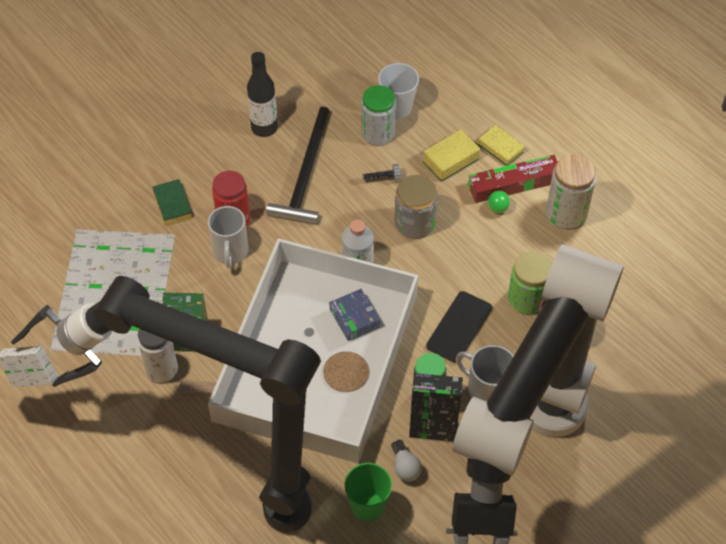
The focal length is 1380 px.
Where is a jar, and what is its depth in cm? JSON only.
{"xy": [416, 206], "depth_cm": 283.5}
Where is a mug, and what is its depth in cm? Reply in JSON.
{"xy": [485, 370], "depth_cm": 273.8}
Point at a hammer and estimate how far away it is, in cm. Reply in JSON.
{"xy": [303, 178], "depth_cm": 298.5}
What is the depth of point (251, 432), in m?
2.677
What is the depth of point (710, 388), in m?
2.733
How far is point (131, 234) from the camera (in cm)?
293.4
